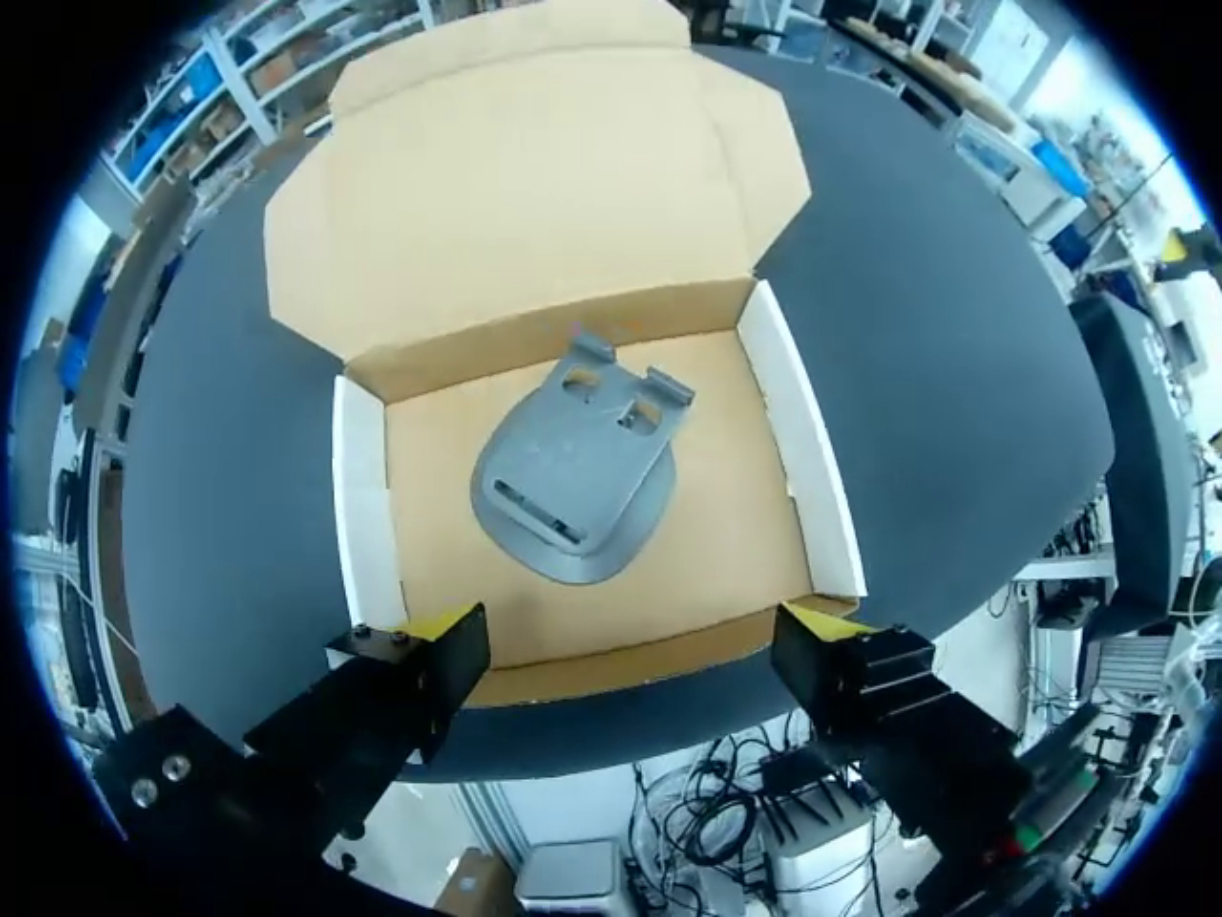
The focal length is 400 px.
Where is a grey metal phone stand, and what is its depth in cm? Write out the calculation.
Position in the image: (575, 480)
Edge pixels: (525, 568), (633, 373)
Size in the image = √((633 - 525)² + (568 - 373)²) = 223 px
Real size ≈ 10.0 cm
Depth = focal length × real size / size in the image = 400 × 10.0 / 223 = 17.9 cm
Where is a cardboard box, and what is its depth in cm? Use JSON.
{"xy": [583, 677], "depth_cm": 14.5}
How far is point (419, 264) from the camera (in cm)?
12.8
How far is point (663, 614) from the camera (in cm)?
17.1
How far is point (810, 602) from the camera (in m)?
0.162
